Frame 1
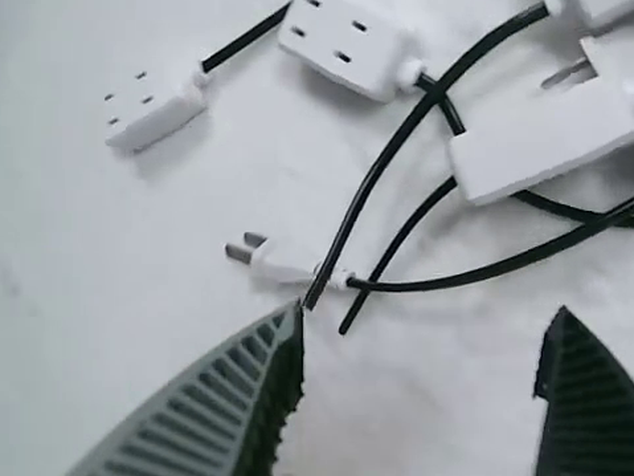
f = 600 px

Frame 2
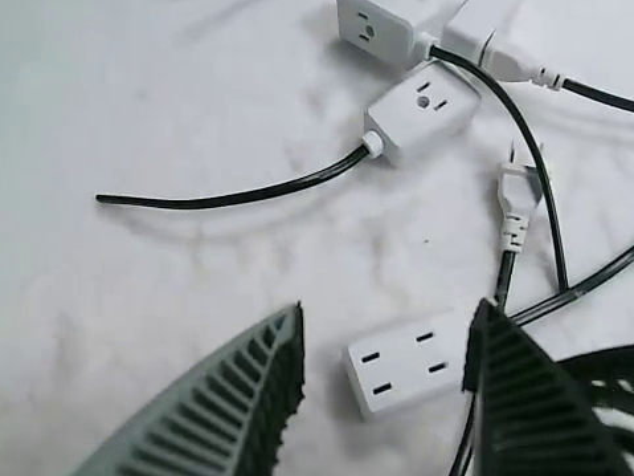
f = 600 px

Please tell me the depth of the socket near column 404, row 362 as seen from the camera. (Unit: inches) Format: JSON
{"result_in": 8.5}

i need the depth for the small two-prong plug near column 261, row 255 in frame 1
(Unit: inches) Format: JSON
{"result_in": 9.0}

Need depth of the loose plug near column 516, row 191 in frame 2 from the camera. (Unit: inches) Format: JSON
{"result_in": 9.6}

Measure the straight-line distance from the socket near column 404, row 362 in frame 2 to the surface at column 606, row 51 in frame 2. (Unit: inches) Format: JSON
{"result_in": 6.6}

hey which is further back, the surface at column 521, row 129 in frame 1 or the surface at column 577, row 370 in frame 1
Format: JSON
{"result": "surface at column 521, row 129 in frame 1"}

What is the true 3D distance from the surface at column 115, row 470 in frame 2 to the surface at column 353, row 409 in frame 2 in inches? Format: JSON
{"result_in": 5.7}

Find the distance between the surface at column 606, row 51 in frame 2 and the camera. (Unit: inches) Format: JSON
{"result_in": 10.3}

